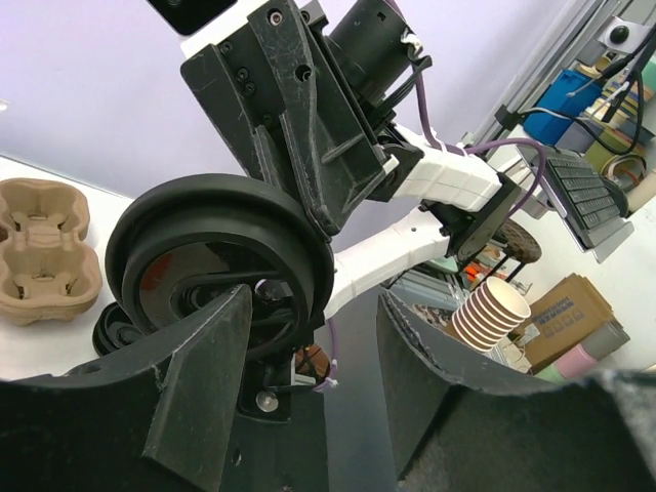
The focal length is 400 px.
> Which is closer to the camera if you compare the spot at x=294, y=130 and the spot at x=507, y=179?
spot at x=294, y=130
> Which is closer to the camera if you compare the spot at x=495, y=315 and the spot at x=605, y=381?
spot at x=605, y=381
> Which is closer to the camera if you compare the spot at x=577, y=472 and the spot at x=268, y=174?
spot at x=577, y=472
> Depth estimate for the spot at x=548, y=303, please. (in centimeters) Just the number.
223.0
